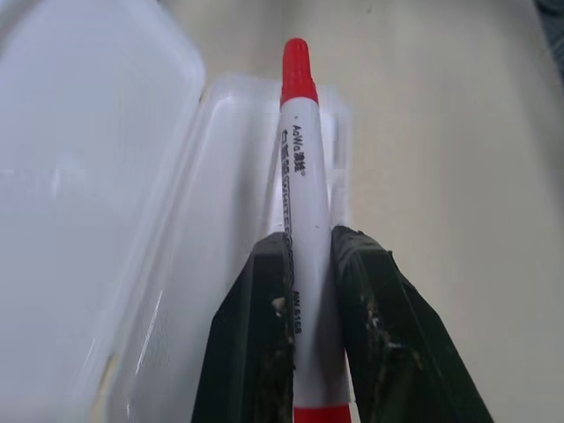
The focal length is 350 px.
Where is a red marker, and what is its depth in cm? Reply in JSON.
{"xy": [320, 374], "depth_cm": 7.6}
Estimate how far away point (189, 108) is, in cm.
20.2
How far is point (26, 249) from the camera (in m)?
0.12
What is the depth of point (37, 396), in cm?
11.4
